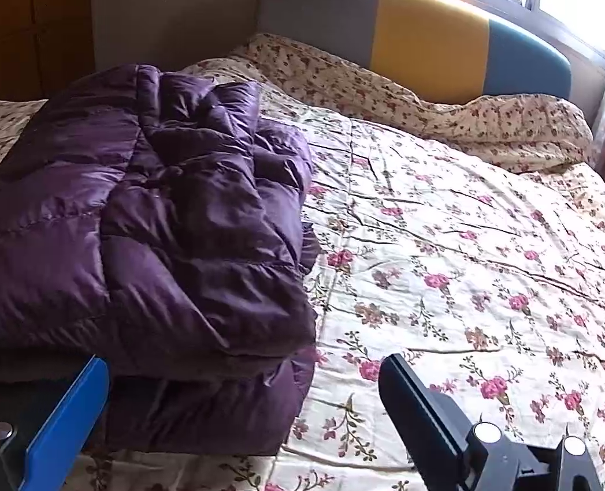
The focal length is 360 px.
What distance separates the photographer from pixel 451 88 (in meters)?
0.967

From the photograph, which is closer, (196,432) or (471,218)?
(196,432)

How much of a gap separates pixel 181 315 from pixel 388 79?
101.2 centimetres

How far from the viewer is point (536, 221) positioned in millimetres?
456

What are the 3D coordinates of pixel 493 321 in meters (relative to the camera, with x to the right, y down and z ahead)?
(0.177, 0.065, 0.285)

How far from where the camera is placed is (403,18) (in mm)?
906

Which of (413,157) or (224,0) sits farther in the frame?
(224,0)

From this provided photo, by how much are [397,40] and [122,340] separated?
3.676ft

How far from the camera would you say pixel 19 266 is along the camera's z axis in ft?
0.354

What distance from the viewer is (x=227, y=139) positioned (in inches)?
7.97

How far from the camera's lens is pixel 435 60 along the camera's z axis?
94.0 centimetres

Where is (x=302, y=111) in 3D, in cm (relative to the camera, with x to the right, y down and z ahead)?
(0.8, -30.0, 75.6)

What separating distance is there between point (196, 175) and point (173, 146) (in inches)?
2.30

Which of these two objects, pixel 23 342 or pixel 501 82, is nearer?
pixel 23 342

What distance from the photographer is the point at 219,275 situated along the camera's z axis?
12.8 cm

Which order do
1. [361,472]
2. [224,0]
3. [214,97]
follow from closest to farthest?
[361,472]
[214,97]
[224,0]

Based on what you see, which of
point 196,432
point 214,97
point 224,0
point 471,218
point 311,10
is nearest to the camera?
point 196,432

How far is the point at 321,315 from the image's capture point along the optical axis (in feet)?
0.849

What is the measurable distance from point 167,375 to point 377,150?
18.22 inches

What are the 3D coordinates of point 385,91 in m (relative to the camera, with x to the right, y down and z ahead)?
(0.255, -0.448, 0.955)

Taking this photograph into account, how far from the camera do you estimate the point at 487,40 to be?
0.894m

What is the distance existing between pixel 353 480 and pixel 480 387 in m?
0.123

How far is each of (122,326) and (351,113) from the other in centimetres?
103.9
